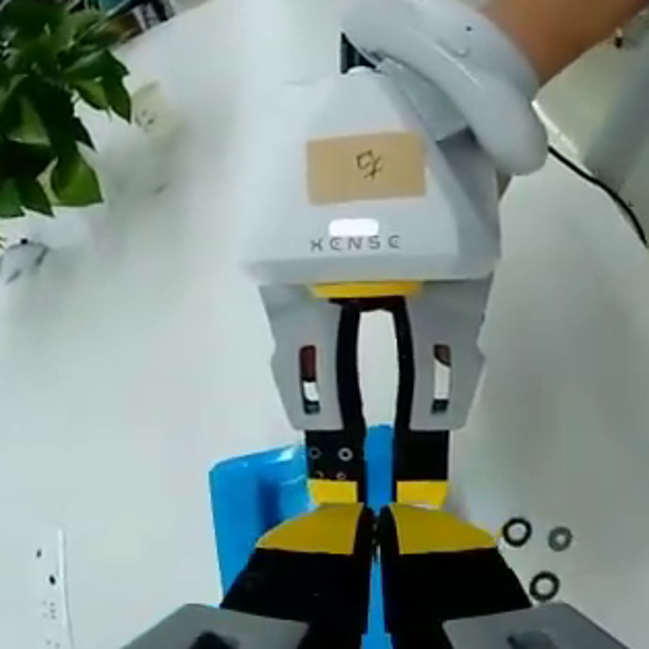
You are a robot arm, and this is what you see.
(1) Seen in the photo, is the blue container near (261, 490) positioned left or right of the tan label?
Solution: left
(2) What depth direction, closer to the camera or farther from it, takes the tan label to the blue container near (261, 490)?
Solution: farther
(3) Within the camera frame, is the blue container near (261, 490) situated up or down from the tan label?
Solution: down
